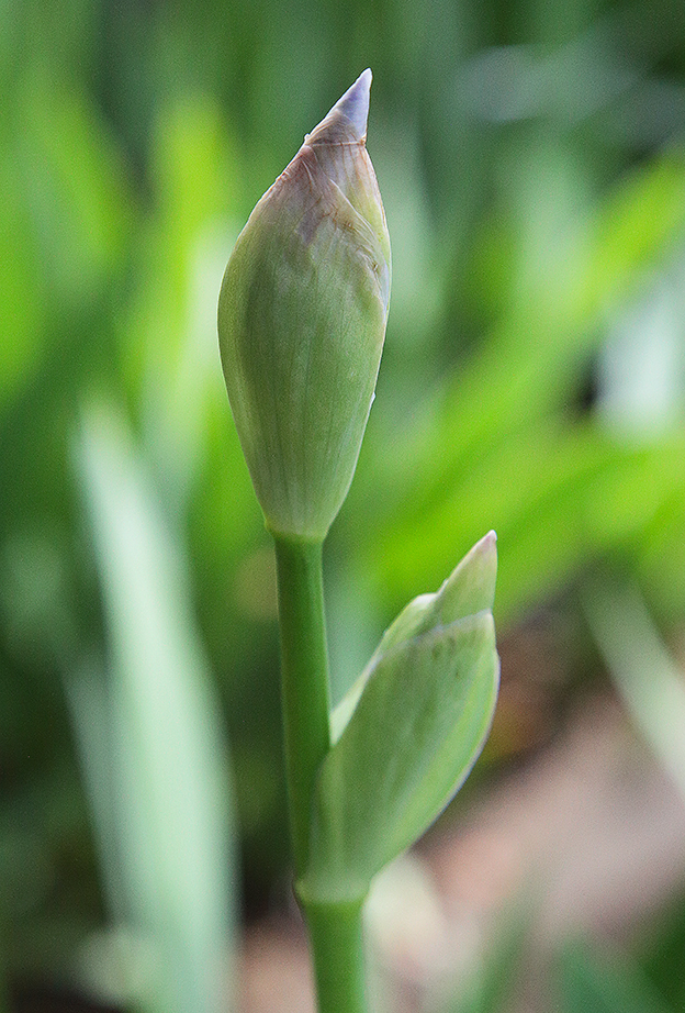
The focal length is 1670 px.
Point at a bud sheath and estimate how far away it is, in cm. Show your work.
Location: (307, 321)
Edges: (284, 535), (367, 70)
Span in the image = sqrt((367 - 284)^2 + (535 - 70)^2) = 472 px
Actual span: about 5.5 cm
Distance = focal length * actual span / span in the image = 1670 * 5.5 / 472 = 19.5 cm
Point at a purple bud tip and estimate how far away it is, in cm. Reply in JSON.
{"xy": [356, 103], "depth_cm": 19.2}
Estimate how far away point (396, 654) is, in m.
0.21
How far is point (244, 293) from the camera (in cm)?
19.0
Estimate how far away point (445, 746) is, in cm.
22.3
